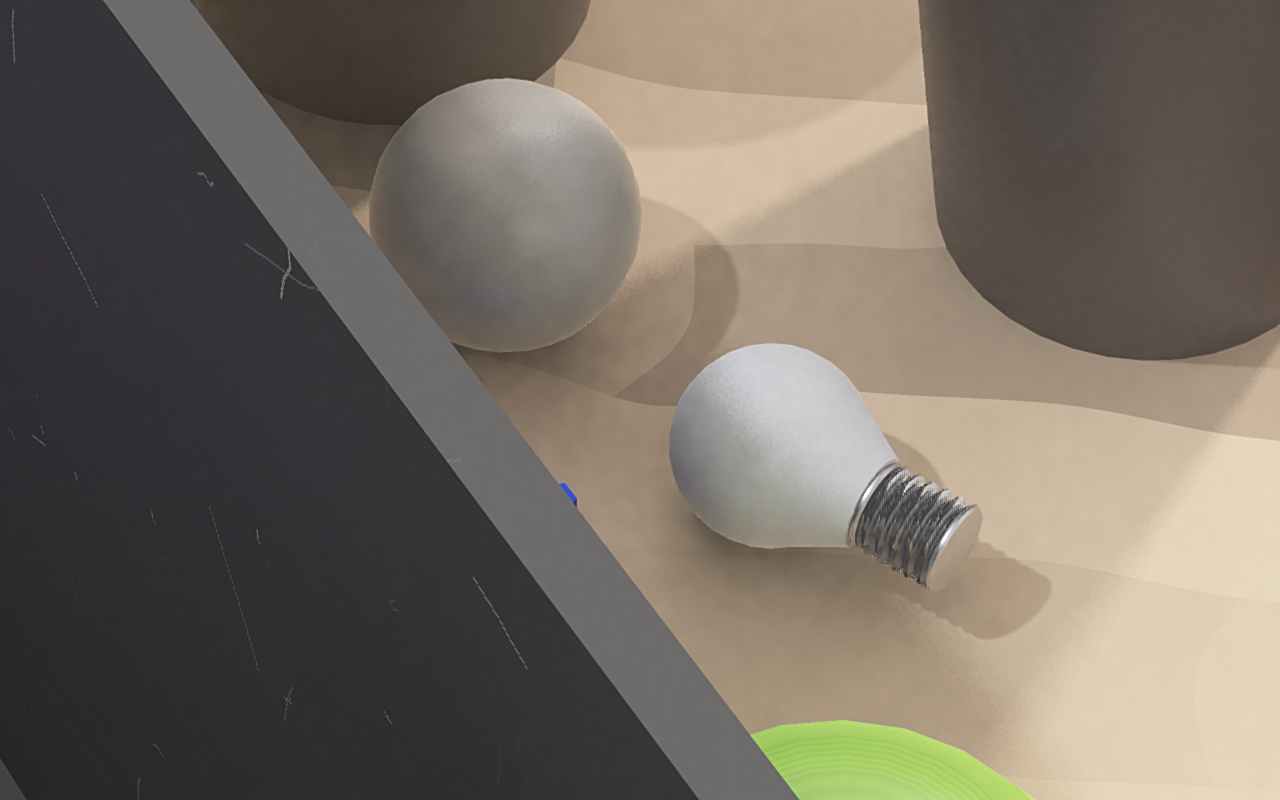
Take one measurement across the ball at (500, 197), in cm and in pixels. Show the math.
Physical size ~ 3.9 cm
Edges: (428, 102), (593, 318)
Size in pixels = sqrt((593 - 428)**2 + (318 - 102)**2) = 272 px
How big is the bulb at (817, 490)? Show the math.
Physical size ~ 3.9 cm
Edges: (699, 373), (899, 572)
Size in pixels = sqrt((899 - 699)**2 + (572 - 373)**2) = 282 px
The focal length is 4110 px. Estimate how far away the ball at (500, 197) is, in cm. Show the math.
Depth = focal length * physical size / size in pixels = 4110 * 3.9 / 272 = 58.9 cm
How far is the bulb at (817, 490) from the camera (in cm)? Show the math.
Depth = focal length * physical size / size in pixels = 4110 * 3.9 / 282 = 56.8 cm
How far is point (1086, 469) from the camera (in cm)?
59.5
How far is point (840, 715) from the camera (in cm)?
56.9
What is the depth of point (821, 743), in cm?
49.4
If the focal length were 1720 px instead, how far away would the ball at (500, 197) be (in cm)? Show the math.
Depth = focal length * physical size / size in pixels = 1720 * 3.9 / 272 = 24.7 cm
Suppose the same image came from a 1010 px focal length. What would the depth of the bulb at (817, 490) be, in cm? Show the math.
Depth = focal length * physical size / size in pixels = 1010 * 3.9 / 282 = 14.0 cm
